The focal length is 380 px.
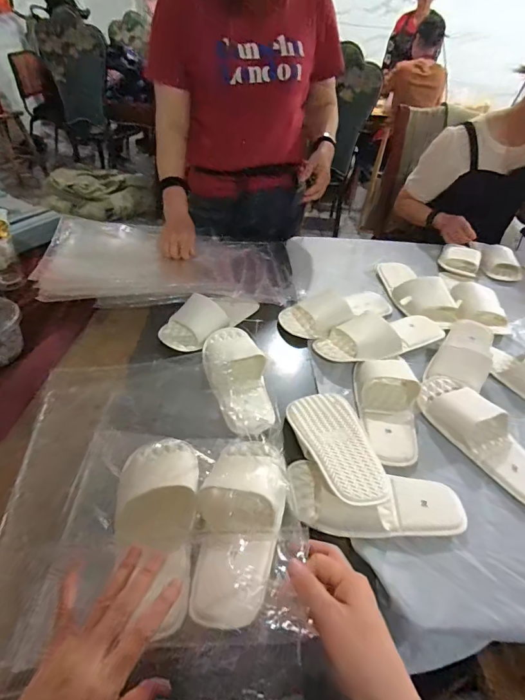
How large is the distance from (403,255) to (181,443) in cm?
78.7

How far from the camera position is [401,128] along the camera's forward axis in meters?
1.31

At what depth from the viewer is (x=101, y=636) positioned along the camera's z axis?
1.054ft

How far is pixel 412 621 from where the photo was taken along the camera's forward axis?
16.55 inches

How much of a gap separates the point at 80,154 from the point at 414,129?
2036 millimetres

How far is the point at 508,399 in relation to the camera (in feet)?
2.19

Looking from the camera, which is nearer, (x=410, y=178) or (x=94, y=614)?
(x=94, y=614)

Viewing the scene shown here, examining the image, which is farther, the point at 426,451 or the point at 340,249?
the point at 340,249

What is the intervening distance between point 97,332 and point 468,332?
2.345 ft

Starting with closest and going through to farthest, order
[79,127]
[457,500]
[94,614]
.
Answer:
[94,614]
[457,500]
[79,127]

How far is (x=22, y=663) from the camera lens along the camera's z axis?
364mm

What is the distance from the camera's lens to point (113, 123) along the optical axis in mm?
2404

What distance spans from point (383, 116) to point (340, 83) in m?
0.70

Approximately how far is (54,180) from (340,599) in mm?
2584

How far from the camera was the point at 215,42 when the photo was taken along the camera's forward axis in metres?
0.79

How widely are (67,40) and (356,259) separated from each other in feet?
6.53

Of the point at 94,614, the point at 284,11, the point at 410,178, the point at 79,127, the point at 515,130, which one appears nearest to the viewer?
the point at 94,614

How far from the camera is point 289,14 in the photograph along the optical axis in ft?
2.61

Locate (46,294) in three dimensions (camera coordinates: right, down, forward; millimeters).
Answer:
(-397, -102, 703)

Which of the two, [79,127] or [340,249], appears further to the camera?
[79,127]

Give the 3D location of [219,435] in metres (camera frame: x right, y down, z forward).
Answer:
(-0.064, 0.127, 0.570)

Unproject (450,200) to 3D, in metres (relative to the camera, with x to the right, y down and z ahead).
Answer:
(0.543, -0.433, 1.110)

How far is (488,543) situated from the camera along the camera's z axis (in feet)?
1.59
